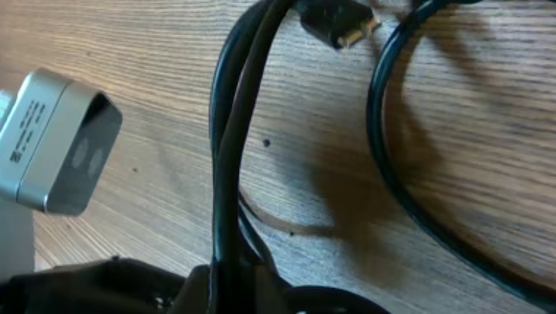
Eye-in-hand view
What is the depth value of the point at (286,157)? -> 21.8 cm
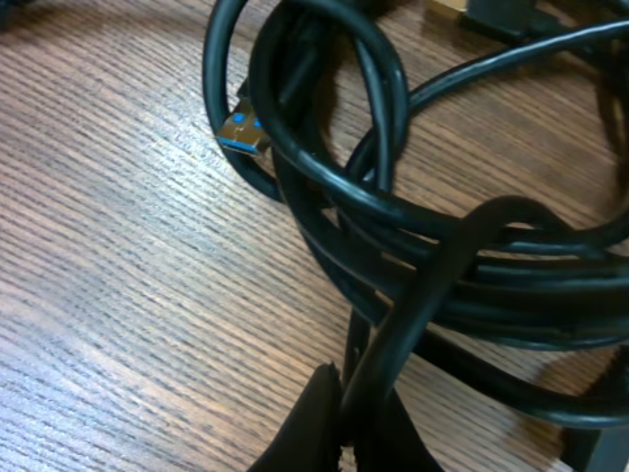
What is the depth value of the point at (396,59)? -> 11.0 cm
